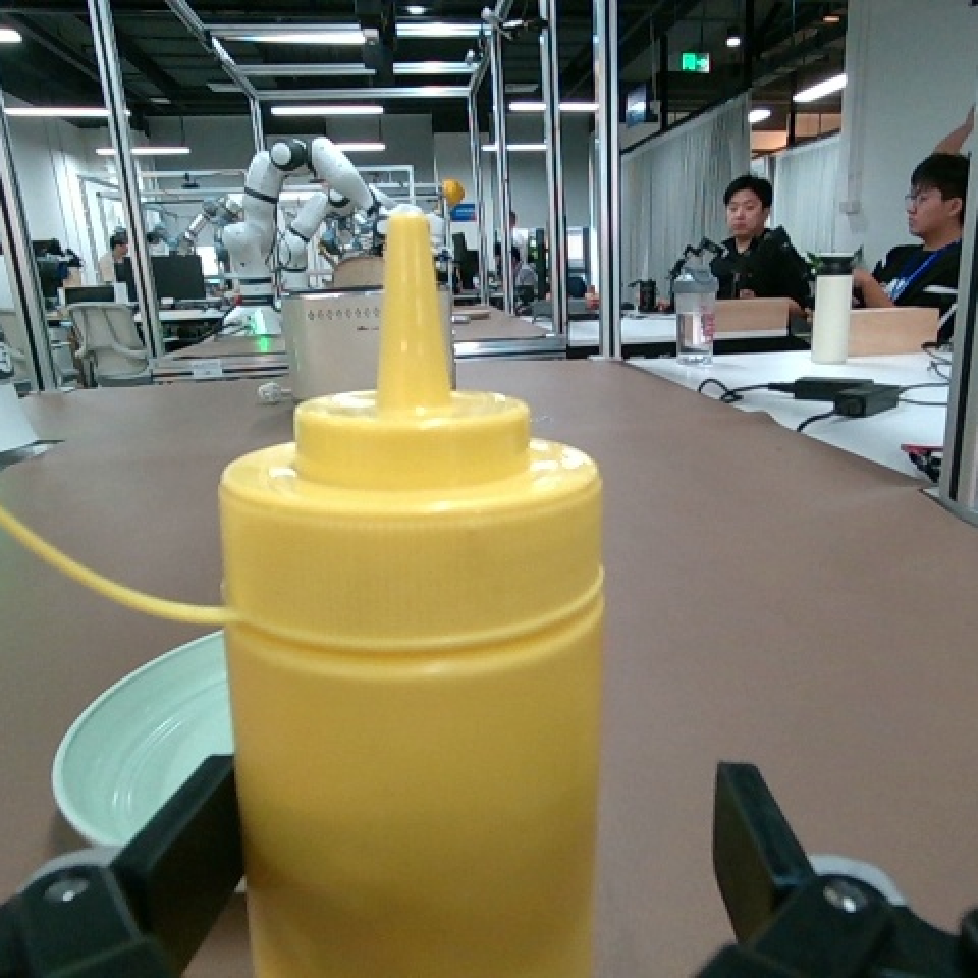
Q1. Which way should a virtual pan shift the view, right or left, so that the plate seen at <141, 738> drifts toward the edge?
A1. Right.

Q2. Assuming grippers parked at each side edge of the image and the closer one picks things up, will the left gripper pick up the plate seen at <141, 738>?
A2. Yes.

